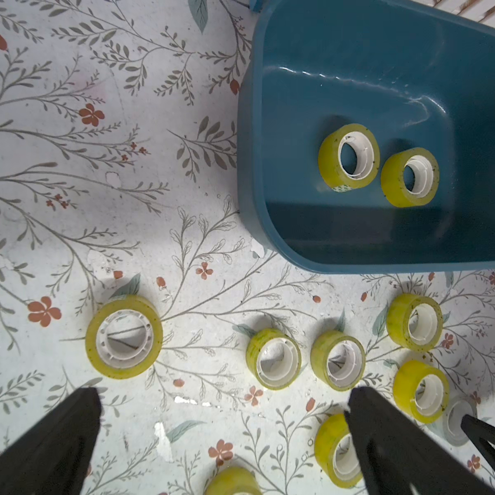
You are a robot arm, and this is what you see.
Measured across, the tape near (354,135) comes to 5cm.
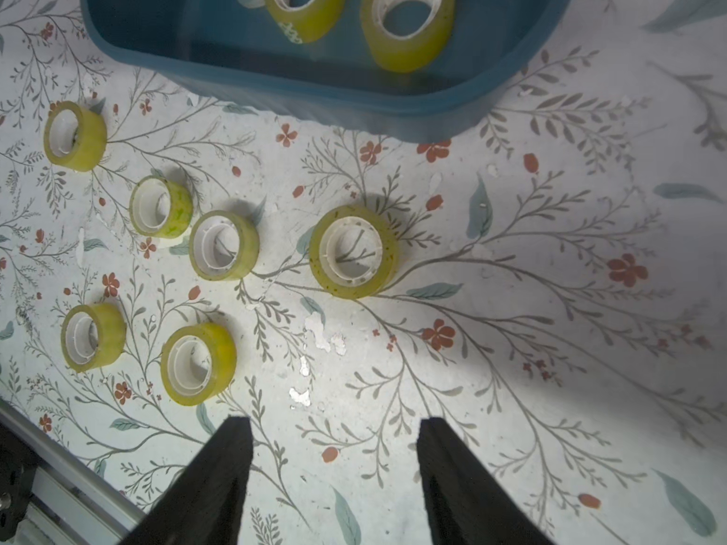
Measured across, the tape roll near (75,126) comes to 5cm.
